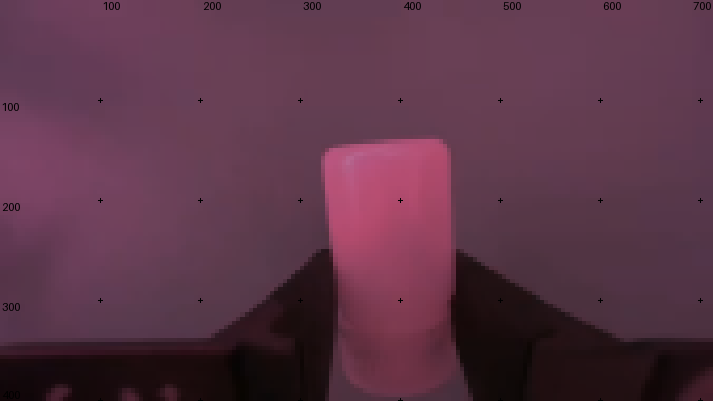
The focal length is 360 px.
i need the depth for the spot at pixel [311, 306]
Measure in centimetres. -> The spot at pixel [311, 306] appears at a camera distance of 7.1 cm.
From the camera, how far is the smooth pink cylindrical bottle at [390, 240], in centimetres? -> Relative to the camera, the smooth pink cylindrical bottle at [390, 240] sits at a depth of 8.7 cm.
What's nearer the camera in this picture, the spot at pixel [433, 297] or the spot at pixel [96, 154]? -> Between the spot at pixel [433, 297] and the spot at pixel [96, 154], the one more in the foreground is the spot at pixel [433, 297].
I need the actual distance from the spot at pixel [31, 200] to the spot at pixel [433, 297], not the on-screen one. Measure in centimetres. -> Measured in 3D, the distance from the spot at pixel [31, 200] to the spot at pixel [433, 297] is 19.0 cm.
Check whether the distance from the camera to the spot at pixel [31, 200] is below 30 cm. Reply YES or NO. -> YES
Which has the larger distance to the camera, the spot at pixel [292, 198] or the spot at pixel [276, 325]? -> Of the two, the spot at pixel [292, 198] and the spot at pixel [276, 325], the farther is the spot at pixel [292, 198].
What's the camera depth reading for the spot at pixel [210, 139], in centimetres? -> Measured from the camera, the spot at pixel [210, 139] is 15.6 cm away.
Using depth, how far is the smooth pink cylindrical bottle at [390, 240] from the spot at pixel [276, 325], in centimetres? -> Measured point to point, the smooth pink cylindrical bottle at [390, 240] and the spot at pixel [276, 325] are 3.5 cm apart.
